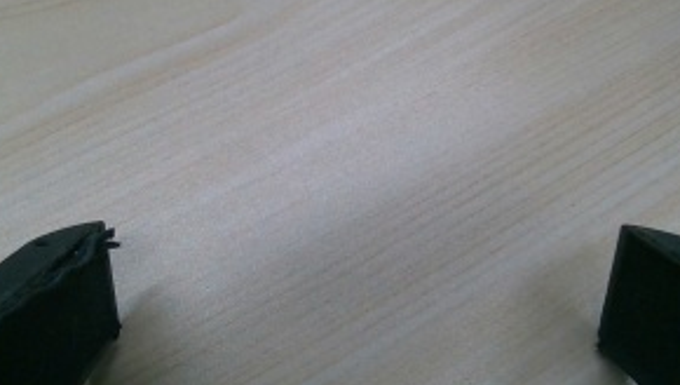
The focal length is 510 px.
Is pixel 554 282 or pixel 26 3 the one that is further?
pixel 26 3

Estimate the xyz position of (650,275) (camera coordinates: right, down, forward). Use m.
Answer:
(0.047, 0.013, 0.078)

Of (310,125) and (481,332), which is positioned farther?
(310,125)

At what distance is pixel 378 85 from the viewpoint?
0.128 meters

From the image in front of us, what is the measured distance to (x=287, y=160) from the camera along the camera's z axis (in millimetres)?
117

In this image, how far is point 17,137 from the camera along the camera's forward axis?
0.117m

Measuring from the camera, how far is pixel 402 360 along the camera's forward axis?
0.319ft

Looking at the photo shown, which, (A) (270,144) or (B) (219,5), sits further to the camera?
(B) (219,5)

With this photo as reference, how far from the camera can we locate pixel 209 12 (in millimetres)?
138

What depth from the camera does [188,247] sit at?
106mm

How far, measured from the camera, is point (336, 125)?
0.401 feet

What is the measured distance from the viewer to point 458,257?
0.108 metres

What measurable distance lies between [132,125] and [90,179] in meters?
0.017

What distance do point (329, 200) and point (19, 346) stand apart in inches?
2.62

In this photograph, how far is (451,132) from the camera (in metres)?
0.122

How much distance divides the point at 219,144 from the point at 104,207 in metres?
0.029

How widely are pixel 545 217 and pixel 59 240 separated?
9.5 cm

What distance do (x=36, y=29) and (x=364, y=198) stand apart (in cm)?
9.9

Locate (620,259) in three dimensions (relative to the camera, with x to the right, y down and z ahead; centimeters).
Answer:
(4.5, 1.1, 8.4)

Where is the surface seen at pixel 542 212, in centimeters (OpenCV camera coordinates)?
(4.4, 0.4, 11.3)
